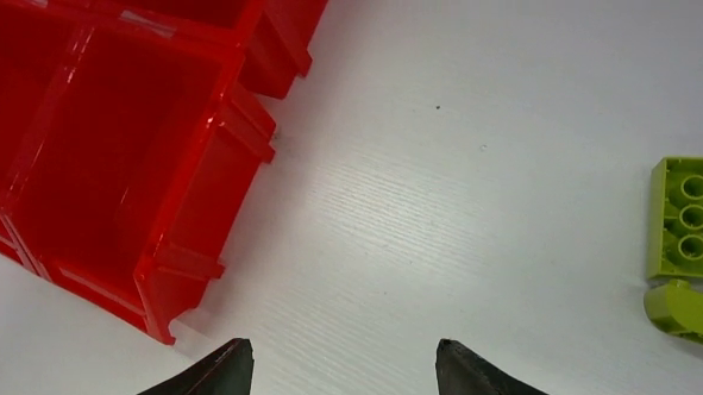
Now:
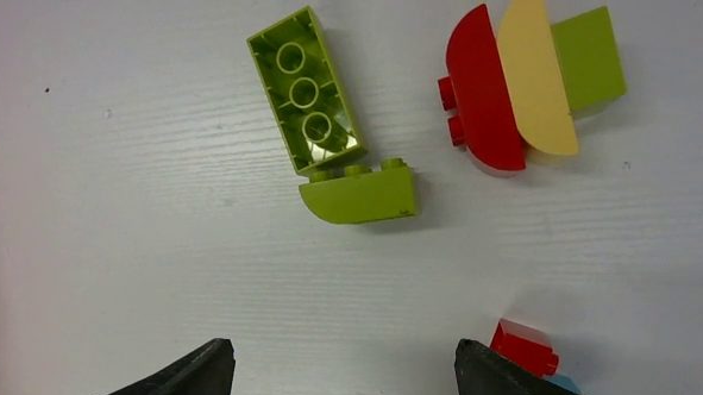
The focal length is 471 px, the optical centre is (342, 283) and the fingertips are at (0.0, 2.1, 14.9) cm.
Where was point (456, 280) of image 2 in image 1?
out of view
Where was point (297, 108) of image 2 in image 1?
[682, 225]
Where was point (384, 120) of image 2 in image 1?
out of view
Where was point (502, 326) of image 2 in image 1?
out of view
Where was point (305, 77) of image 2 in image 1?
[701, 206]
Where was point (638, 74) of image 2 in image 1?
out of view
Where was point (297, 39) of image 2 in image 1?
out of view
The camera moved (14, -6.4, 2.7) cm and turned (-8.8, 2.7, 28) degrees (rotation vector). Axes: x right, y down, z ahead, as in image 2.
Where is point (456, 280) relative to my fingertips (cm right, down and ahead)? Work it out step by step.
Same point in image 1: out of view, so can't triangulate
Estimated depth ≈ 21.6 cm
Right of the camera = (x − centre x) × depth ÷ focal length = (456 − 342) × 21.6 ÷ 471 = 5.2 cm
Down from the camera = (y − centre y) × depth ÷ focal length = (280 − 283) × 21.6 ÷ 471 = -0.1 cm
From the fingertips = (right, down, depth) − fingertips = (5.2, -0.1, 21.6) − (0.0, 2.1, 14.9) = (5.2, -2.2, 6.7) cm
Is that point where the fingertips would close? no
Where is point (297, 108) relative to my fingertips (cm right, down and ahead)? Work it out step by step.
Same point in image 1: (682, 225)
Lens distortion: small
Corrected for the turn = (682, 225) rotated by (8.8, -2.7, -28) degrees = (583, 1)
Disparity in x = 583 − 297 = 286 px
Pixels from centre = 583 − 342 = 241 px
Depth = (focal length × move right − pixels from centre × move ahead) ÷ disparity = (471 × 14 − 241 × 2.7) ÷ 286 = (6594 − 650.7) ÷ 286 = 5943.3 ÷ 286 = 20.8 cm
Right of the camera = (x − centre x) × depth ÷ focal length = (297 − 342) × 20.8 ÷ 471 = -2.0 cm
Down from the camera = (y − centre y) × depth ÷ focal length = (108 − 283) × 20.8 ÷ 471 = -7.7 cm
From the fingertips = (right, down, depth) − fingertips = (-2.0, -7.7, 20.8) − (0.0, 2.1, 14.9) = (-2.0, -9.8, 5.9) cm
Is that point where the fingertips would close? no
